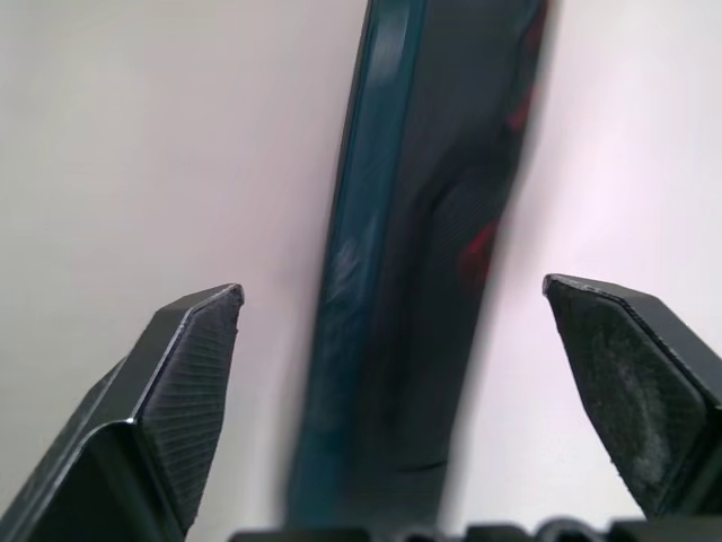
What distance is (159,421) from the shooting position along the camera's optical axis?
0.203ft

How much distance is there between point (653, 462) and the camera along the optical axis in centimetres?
6.6

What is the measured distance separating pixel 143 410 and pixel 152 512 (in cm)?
1.6

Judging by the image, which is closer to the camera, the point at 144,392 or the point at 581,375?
the point at 144,392

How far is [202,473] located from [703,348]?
82 mm

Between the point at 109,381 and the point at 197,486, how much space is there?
0.078 feet

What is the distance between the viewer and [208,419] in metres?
0.078

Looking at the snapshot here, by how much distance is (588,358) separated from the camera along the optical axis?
0.083 m

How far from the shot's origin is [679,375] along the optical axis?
0.062m

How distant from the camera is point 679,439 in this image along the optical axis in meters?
0.066

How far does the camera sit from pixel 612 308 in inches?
2.92

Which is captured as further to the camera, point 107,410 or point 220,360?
point 220,360

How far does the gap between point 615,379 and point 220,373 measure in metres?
0.071

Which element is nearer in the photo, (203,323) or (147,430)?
(147,430)

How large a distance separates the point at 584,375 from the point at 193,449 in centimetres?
7.2

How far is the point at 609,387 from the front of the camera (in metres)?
0.076

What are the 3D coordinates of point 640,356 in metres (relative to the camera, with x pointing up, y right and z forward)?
(-0.013, 0.042, 0.067)

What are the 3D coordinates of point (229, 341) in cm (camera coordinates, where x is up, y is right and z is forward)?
(-1.5, -2.8, 9.2)

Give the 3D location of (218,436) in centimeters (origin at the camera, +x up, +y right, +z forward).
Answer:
(-3.2, -2.7, 8.4)

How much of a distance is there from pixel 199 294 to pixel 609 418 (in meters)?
0.081

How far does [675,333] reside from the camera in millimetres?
66
